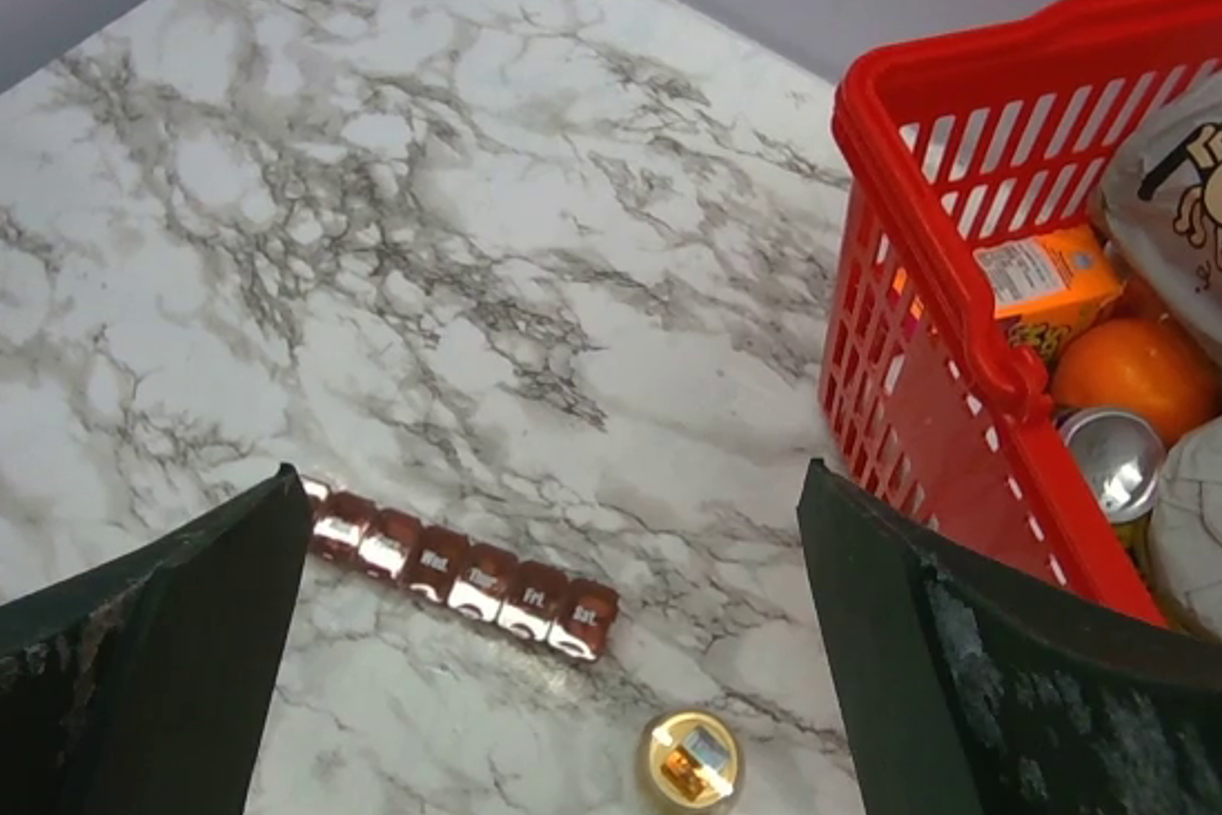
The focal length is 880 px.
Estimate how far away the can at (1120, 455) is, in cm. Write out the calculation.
Real span: about 4.5 cm
Opposite edges: (1095, 409), (1149, 509)
Apparent span = sqrt((1149 - 1095)^2 + (509 - 409)^2) = 114 px
Depth = focal length * real span / apparent span = 880 * 4.5 / 114 = 34.7 cm
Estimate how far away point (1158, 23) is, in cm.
35.3
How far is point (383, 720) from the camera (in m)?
0.455
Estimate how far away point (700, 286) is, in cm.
57.8
